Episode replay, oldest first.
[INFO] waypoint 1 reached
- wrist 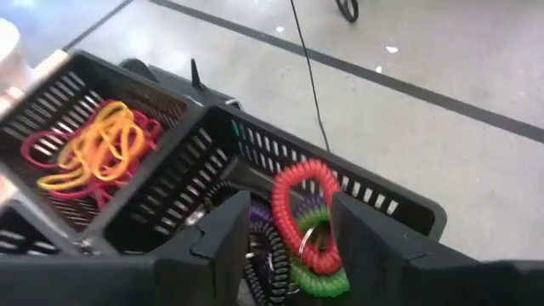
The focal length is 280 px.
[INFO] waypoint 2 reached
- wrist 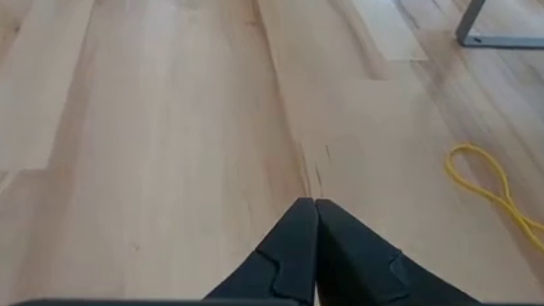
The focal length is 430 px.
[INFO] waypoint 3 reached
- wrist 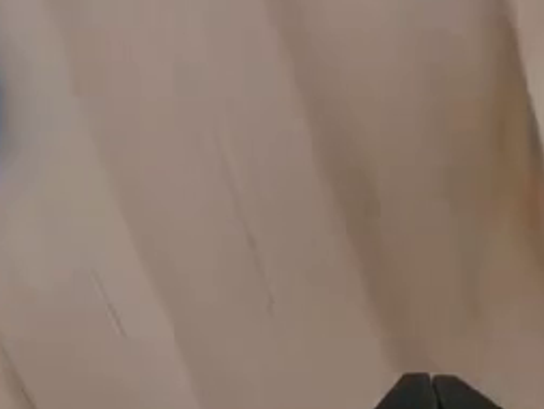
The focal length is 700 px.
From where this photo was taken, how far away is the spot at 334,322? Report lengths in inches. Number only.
6.1
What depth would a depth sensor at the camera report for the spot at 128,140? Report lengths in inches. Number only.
6.4
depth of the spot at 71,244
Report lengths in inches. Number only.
6.6
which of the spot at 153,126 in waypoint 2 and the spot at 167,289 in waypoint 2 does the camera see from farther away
spot at 153,126 in waypoint 2
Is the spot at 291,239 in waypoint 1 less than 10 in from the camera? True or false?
True.
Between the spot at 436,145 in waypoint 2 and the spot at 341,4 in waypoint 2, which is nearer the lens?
spot at 436,145 in waypoint 2
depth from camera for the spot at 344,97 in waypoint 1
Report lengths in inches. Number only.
55.5
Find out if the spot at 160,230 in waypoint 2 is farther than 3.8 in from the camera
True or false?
True.
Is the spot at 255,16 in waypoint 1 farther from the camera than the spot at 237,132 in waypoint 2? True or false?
True.
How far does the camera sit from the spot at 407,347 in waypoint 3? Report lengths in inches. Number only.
6.0
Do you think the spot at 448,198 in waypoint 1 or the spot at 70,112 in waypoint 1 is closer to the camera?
spot at 70,112 in waypoint 1
